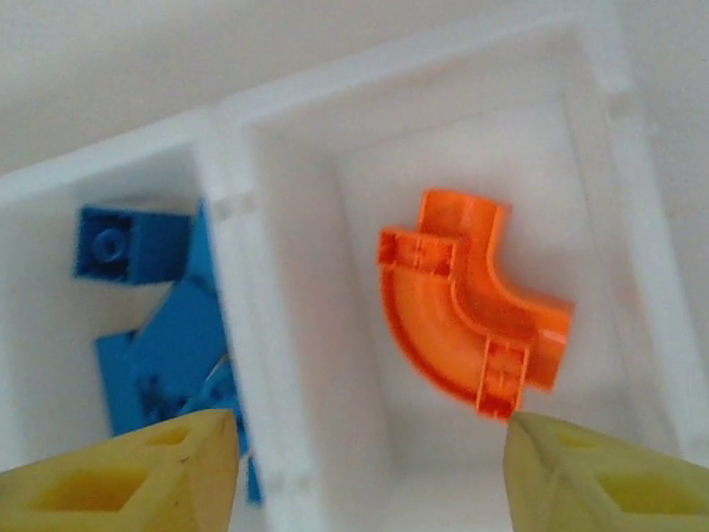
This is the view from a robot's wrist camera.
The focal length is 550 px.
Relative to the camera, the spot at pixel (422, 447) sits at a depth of 23.7 cm.
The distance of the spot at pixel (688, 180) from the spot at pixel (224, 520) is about 19.8 cm.
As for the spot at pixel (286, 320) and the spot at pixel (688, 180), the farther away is the spot at pixel (688, 180).
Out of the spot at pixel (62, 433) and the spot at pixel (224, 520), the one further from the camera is the spot at pixel (62, 433).
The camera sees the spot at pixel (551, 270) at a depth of 21.6 cm.
